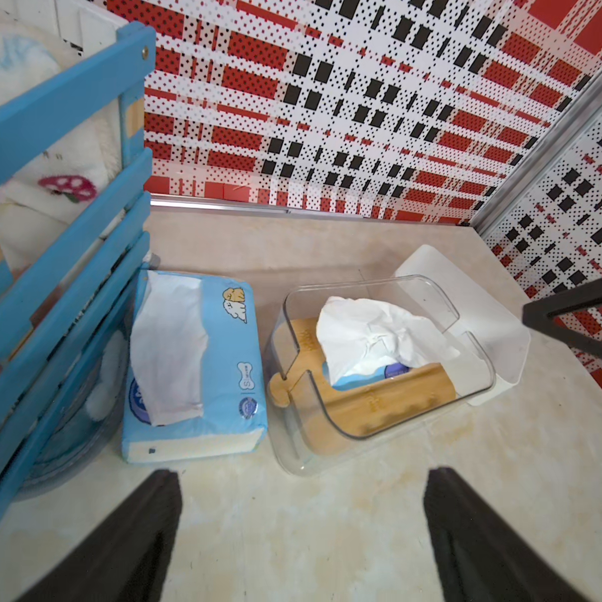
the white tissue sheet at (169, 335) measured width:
5.2 centimetres
